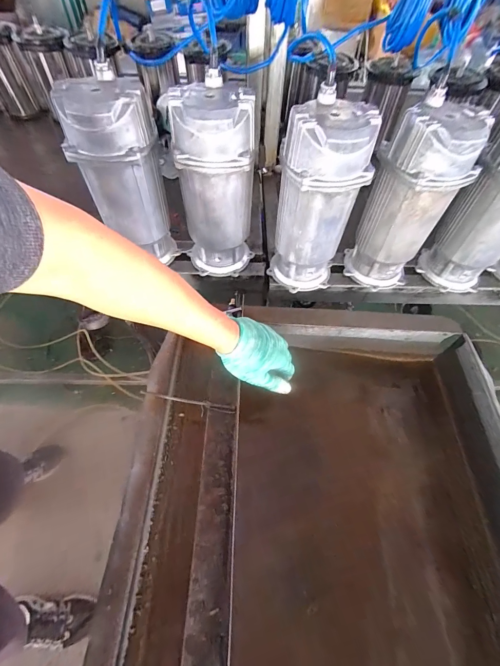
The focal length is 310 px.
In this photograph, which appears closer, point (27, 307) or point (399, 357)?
point (399, 357)

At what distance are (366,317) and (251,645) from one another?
1.887 feet

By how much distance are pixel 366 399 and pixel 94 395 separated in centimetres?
115.9

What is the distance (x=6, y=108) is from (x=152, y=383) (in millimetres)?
1154

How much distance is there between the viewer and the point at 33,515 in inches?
44.13

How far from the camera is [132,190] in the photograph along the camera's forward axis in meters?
0.498

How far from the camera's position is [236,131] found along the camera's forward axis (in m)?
0.423

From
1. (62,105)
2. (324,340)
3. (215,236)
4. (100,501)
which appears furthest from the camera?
(100,501)

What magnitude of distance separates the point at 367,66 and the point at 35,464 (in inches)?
66.83

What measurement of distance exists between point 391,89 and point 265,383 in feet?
2.973

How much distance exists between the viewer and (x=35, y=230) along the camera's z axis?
0.231 meters

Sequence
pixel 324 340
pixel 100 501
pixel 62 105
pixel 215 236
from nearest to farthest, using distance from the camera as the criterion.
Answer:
pixel 62 105, pixel 215 236, pixel 324 340, pixel 100 501

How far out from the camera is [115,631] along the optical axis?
34.9 centimetres

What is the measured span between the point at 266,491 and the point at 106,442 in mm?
929

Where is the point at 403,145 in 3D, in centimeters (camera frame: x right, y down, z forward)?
(22.8, -27.8, 45.4)

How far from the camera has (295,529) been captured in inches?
22.53

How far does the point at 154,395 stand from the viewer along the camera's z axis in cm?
49.9

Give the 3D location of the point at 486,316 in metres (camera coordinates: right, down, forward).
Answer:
(1.308, -0.092, 1.691)

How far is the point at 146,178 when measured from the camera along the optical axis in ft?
1.619

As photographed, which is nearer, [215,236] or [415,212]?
[415,212]

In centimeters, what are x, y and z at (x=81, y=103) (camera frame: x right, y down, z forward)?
(-22.7, -31.0, 41.2)

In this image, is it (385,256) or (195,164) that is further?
(385,256)

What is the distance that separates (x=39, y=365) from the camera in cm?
146.0
